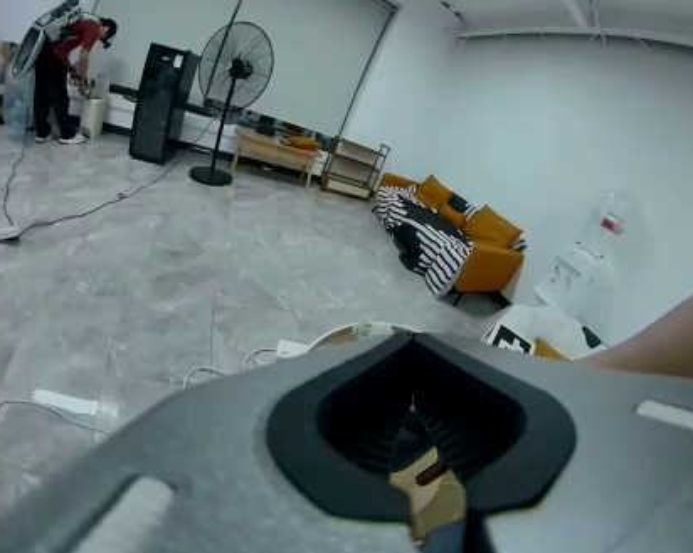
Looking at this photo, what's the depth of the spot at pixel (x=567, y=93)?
Approx. 1.28 m.
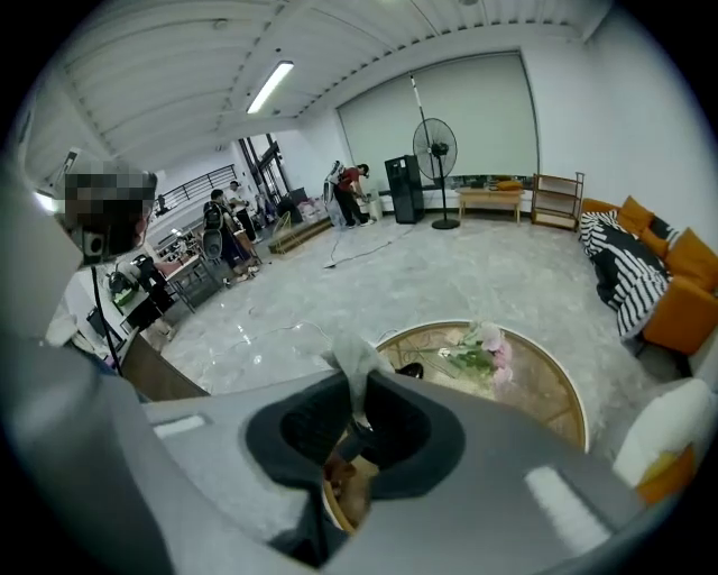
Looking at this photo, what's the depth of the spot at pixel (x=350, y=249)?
Approx. 2.41 m.
